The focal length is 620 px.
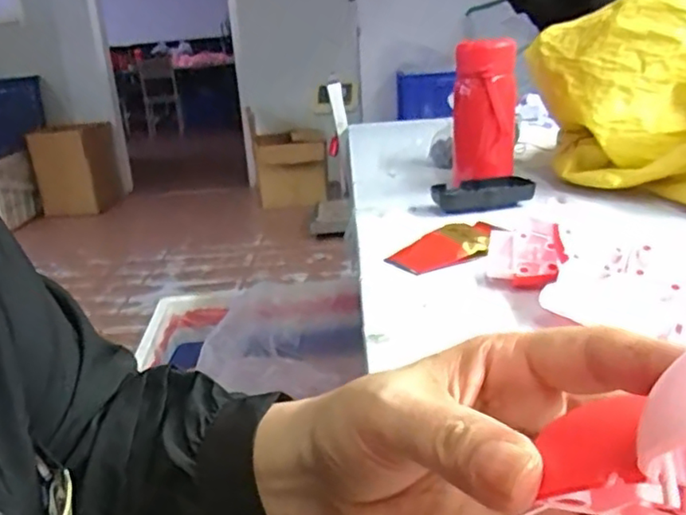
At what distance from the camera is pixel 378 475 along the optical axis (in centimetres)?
20.0

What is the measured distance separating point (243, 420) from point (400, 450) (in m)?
0.121

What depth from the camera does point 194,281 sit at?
9.019 ft

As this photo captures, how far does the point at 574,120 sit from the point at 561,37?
11.5 cm

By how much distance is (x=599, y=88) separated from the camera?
2.358 ft

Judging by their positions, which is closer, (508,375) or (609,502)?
(609,502)

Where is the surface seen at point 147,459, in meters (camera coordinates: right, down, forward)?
(-0.098, 0.102, 0.308)

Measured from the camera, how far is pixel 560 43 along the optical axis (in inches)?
30.76

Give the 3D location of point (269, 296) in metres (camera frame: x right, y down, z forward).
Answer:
(-0.157, 0.082, 1.325)

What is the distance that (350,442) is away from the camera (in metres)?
0.202

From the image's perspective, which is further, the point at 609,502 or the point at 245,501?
the point at 245,501

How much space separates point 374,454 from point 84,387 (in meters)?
0.200

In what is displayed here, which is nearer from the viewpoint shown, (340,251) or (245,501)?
(245,501)

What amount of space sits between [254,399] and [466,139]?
0.626 meters

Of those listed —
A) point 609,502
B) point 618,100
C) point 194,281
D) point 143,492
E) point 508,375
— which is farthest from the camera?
point 194,281

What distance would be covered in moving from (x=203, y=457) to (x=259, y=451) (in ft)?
0.119

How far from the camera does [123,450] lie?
314 millimetres

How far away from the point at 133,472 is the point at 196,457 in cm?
4.9

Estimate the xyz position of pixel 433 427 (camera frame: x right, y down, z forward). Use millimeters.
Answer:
(24, 46, 172)

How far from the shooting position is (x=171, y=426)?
304 mm

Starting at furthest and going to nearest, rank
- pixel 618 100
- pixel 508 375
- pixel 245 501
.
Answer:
pixel 618 100
pixel 245 501
pixel 508 375

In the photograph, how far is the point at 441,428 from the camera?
0.169 meters

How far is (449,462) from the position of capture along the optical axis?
0.539 ft
